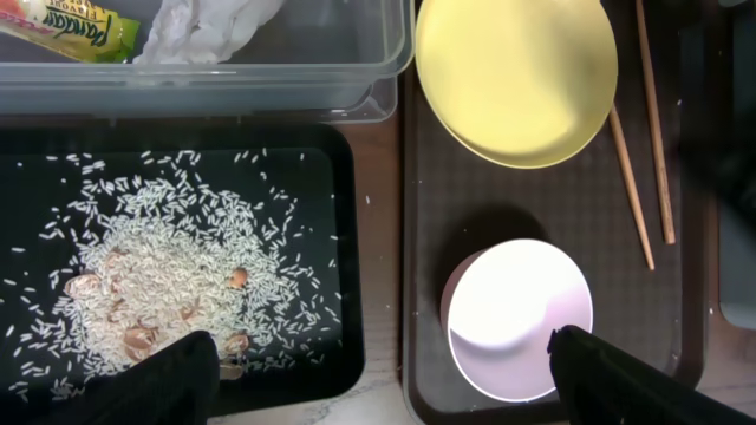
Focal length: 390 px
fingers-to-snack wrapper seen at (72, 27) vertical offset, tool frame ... 7 cm up
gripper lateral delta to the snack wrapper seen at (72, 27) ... 20 cm left
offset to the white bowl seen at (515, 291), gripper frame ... 11 cm right; 13 cm down; 19 cm forward
